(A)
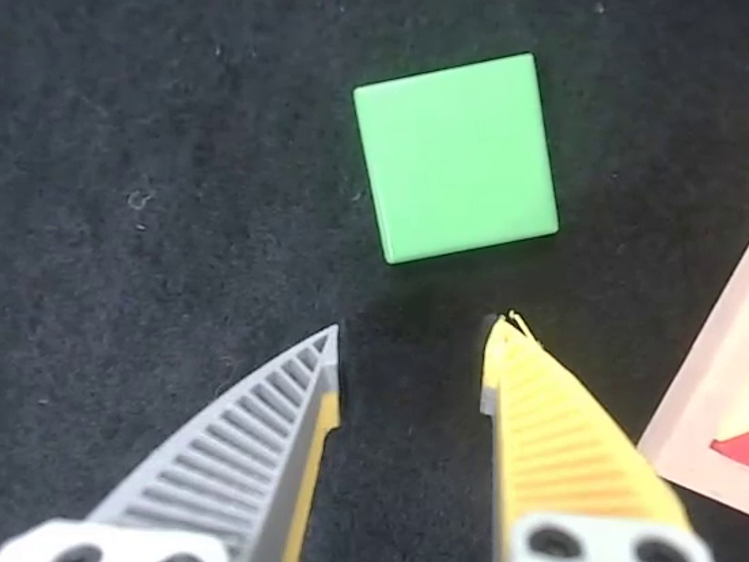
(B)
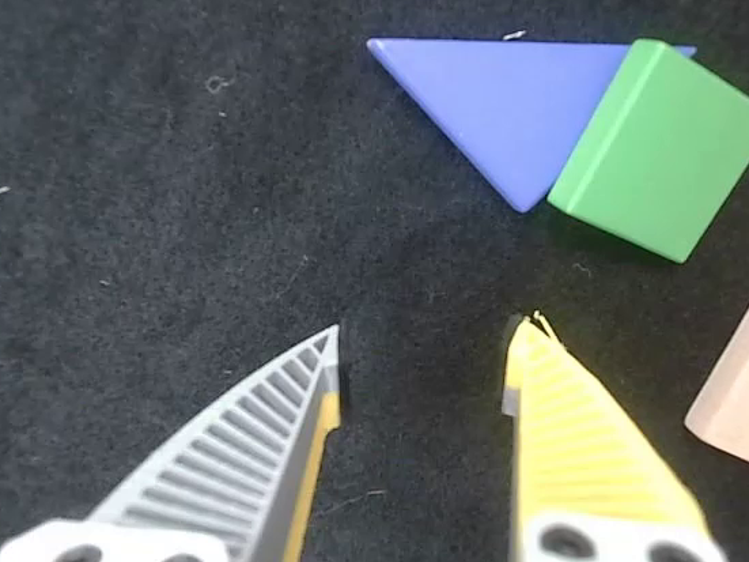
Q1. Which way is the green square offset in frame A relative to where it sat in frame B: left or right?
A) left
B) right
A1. A

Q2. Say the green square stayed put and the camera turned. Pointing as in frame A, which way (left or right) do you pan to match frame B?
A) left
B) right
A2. A

